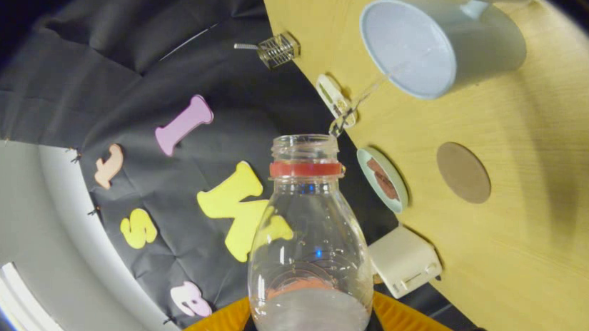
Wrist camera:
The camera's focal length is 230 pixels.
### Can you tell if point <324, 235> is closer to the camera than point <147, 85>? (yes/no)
Yes.

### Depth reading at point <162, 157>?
0.885 m.

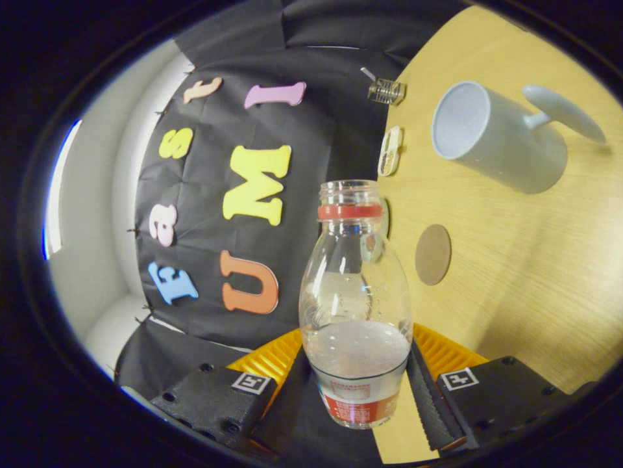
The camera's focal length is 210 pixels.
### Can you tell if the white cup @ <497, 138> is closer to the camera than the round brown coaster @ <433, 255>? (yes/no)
Yes.

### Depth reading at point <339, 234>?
0.100 m.

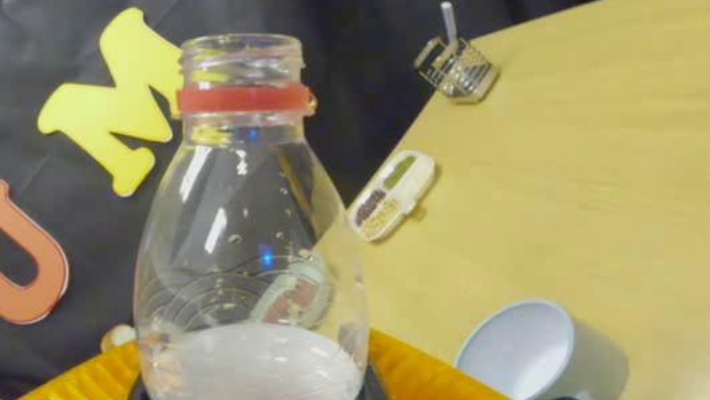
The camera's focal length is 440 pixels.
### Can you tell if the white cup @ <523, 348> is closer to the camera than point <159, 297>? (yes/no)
No.

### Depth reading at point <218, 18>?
0.772 m.

